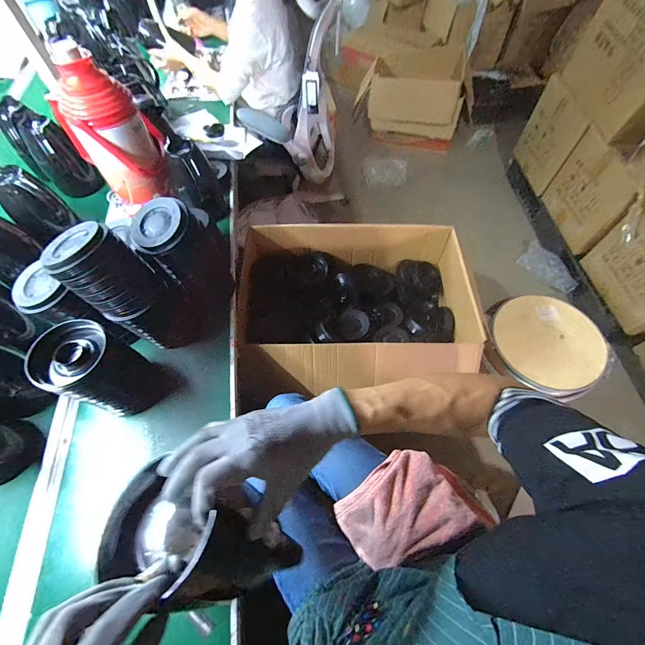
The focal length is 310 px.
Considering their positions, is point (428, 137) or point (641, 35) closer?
point (641, 35)

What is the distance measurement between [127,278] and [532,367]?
117.3cm

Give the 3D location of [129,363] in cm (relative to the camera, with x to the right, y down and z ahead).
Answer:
(-40.0, 8.5, 64.9)

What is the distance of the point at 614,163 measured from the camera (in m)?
1.304

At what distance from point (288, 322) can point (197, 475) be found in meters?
0.809

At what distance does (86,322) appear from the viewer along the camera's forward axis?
0.547 meters

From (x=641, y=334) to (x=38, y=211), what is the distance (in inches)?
88.43

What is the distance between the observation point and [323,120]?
146.2 centimetres

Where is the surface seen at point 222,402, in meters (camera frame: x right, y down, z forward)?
(-0.251, 0.202, 0.780)

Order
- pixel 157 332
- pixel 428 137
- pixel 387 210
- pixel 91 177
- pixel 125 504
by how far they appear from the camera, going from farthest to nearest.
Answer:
pixel 387 210 → pixel 428 137 → pixel 91 177 → pixel 157 332 → pixel 125 504

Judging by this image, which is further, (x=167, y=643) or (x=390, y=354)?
(x=390, y=354)

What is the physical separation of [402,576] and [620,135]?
5.856 feet

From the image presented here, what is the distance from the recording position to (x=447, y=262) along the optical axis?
3.414 feet

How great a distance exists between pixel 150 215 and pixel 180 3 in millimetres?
1457

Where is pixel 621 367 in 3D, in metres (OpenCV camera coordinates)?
(1.385, 0.210, 1.391)

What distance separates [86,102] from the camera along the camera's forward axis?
695mm

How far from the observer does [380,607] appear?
0.414 metres

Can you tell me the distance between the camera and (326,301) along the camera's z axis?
1076mm

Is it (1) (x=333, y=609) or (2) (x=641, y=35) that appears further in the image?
(2) (x=641, y=35)

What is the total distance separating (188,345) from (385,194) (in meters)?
1.959

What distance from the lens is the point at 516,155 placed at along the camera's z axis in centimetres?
192.9

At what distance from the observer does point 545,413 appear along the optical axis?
0.295 m

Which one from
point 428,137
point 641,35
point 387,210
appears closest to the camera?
point 641,35
